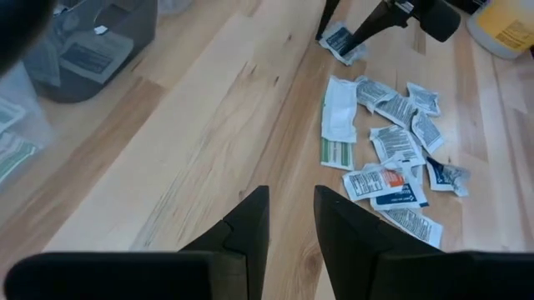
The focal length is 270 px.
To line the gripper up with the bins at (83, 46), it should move 0.146 meters to the left and 0.062 meters up.
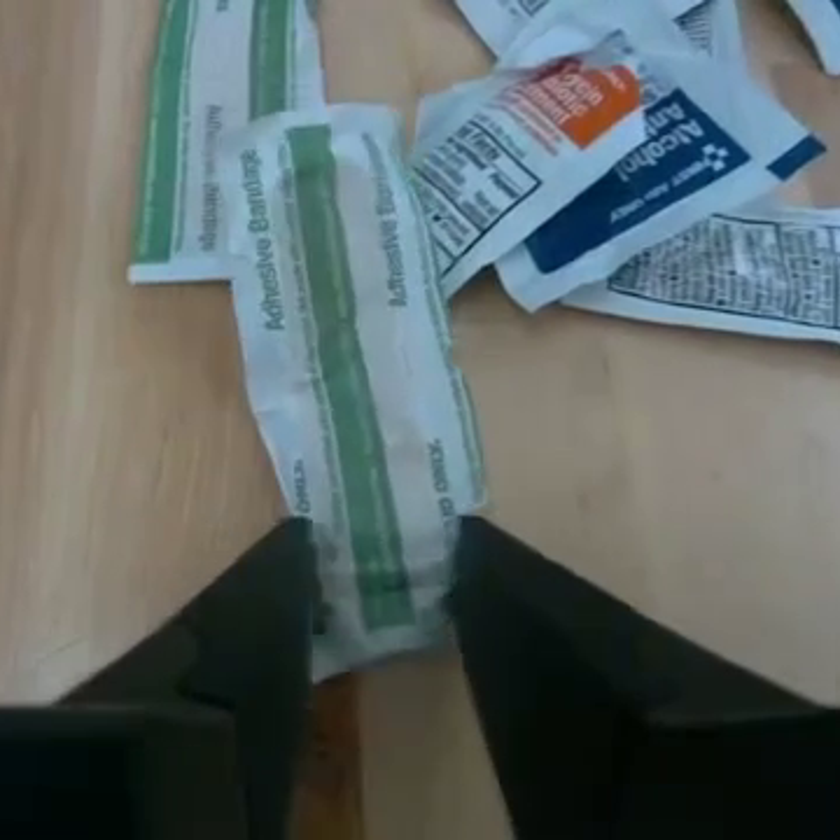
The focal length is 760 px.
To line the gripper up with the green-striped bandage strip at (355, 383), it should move 0.005 meters to the left and 0.026 meters up.
